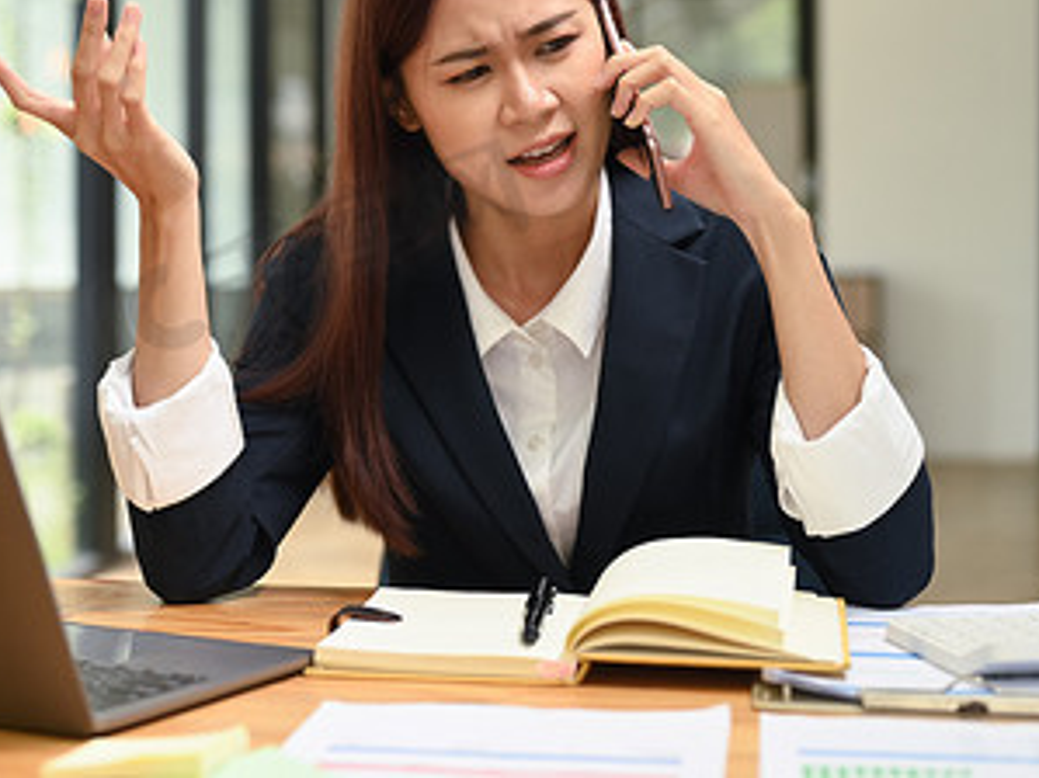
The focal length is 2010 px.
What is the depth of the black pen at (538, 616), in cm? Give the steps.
Edges: (549, 578), (522, 644)
Real span parallel to the image plane ≈ 4.7 cm
Span in pixels = √((549 − 522)² + (644 − 578)²) = 71 px
Distance from the camera = focal length × real span ÷ span in pixels = 2010 × 4.7 ÷ 71 = 133.1 cm
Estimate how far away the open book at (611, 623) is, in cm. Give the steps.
Edges: (312, 649), (847, 629)
Real span parallel to the image plane ≈ 33.3 cm
Span in pixels = √((847 − 312)² + (649 − 629)²) = 535 px
Distance from the camera = focal length × real span ÷ span in pixels = 2010 × 33.3 ÷ 535 = 125.1 cm
